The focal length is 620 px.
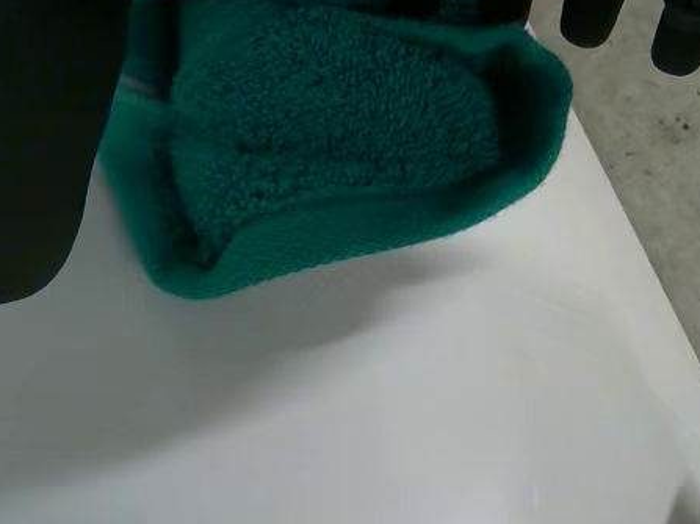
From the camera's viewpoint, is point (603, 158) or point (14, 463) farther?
point (603, 158)

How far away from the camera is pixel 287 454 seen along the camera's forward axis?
0.533ft

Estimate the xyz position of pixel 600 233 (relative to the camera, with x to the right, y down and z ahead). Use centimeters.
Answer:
(18.8, -2.1, 45.1)

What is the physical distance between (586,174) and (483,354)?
1.003 ft

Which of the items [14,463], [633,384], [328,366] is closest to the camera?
[14,463]

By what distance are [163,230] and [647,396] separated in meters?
0.325

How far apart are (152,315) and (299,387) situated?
0.150 feet

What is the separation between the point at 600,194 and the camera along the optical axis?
0.503 m

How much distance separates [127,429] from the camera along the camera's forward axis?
0.137 meters

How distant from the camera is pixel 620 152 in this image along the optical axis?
1.798 ft

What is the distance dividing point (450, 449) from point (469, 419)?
1.9 cm

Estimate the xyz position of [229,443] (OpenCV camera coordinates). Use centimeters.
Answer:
(-2.9, 4.4, 15.2)

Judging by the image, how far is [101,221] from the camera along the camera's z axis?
0.154 metres

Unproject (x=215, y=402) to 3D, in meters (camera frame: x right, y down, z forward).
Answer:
(-0.033, 0.035, 0.154)

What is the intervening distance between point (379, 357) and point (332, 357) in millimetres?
21

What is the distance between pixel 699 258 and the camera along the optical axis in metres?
0.516

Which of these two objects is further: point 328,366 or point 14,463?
point 328,366

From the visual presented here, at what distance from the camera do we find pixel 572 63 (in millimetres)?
565

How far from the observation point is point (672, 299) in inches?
20.79

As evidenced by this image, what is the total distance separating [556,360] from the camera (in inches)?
11.59

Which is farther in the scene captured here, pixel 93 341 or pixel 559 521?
pixel 559 521

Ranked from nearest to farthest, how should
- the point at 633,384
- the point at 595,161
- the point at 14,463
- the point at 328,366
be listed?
the point at 14,463
the point at 328,366
the point at 633,384
the point at 595,161

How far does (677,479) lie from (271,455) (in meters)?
0.292
